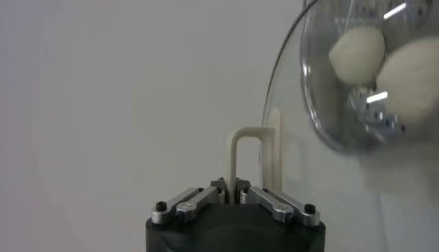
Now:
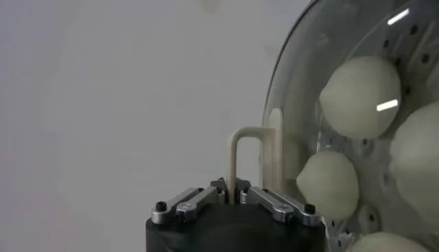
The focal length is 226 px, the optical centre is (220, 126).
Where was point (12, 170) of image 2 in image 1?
[70, 105]
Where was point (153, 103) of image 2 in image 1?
[187, 43]
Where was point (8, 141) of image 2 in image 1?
[64, 81]
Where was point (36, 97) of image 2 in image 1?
[83, 43]
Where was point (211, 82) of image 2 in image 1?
[238, 23]
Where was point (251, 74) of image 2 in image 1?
[274, 14]
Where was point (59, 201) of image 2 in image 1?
[111, 128]
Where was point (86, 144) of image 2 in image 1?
[130, 81]
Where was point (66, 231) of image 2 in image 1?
[119, 152]
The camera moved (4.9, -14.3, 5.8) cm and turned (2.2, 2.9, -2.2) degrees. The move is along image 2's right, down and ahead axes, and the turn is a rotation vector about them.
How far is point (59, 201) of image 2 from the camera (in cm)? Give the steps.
Match in image 1: (111, 128)
Lens distortion: small
Corrected for the turn = (111, 128) rotated by (-2.2, -2.9, 2.2) degrees = (96, 132)
Disparity in y = 132 − 201 = -69 px
Pixels from centre = 132 − 126 = 6 px
Depth = (focal length × move down − pixels from centre × move ahead) ÷ disparity = (226 × (-14.3) − 6 × 5.8) ÷ (-69) = (-3231.8 − 34.8) ÷ (-69) = -3266.6 ÷ (-69) = 47.3 cm
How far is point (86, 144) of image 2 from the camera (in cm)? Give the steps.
Match in image 1: (130, 81)
Lens distortion: small
Corrected for the turn = (130, 81) rotated by (-2.2, -2.9, 2.2) degrees = (119, 85)
Disparity in y = 85 − 144 = -59 px
Pixels from centre = 85 − 126 = -41 px
Depth = (focal length × move down − pixels from centre × move ahead) ÷ disparity = (226 × (-14.3) − (-41) × 5.8) ÷ (-59) = (-3231.8 − (-237.8)) ÷ (-59) = -2994 ÷ (-59) = 50.7 cm
